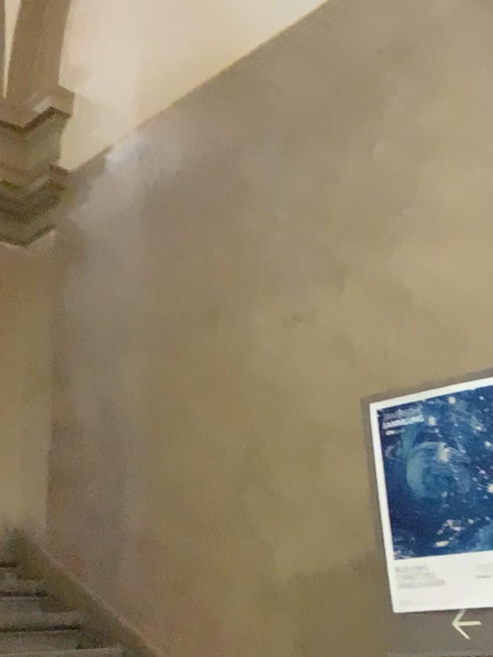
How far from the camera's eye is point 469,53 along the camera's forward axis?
325 centimetres

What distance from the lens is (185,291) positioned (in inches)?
168

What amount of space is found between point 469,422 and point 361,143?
140 centimetres

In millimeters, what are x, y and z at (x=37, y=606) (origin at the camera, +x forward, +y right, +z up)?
(4363, -947, -1261)

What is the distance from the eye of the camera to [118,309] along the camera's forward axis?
4.68m

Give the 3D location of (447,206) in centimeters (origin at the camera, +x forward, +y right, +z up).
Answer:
(321, 67, 41)

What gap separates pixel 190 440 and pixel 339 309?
0.97m

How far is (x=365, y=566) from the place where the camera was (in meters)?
3.19

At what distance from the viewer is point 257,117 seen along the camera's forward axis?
411 cm

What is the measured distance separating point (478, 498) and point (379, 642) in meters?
0.78

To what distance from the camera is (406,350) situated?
326 cm

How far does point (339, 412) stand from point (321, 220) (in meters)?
0.77

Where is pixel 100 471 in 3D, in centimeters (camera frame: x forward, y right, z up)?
(453, -69, -68)

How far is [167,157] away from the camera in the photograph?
4.60m

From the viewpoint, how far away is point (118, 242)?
480cm

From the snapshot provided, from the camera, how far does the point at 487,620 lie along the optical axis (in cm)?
247

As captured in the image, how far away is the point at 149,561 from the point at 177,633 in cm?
36
